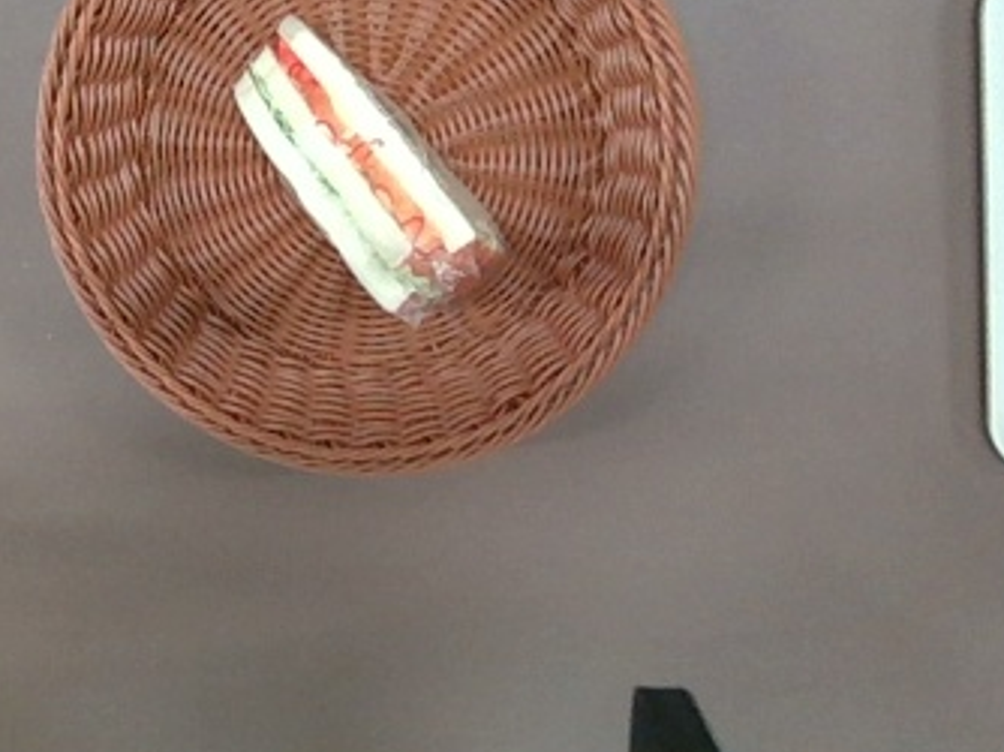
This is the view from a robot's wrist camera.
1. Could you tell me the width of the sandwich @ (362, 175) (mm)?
Close to 54 mm.
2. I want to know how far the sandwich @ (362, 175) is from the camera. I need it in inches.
Somewhere near 18.6 in.
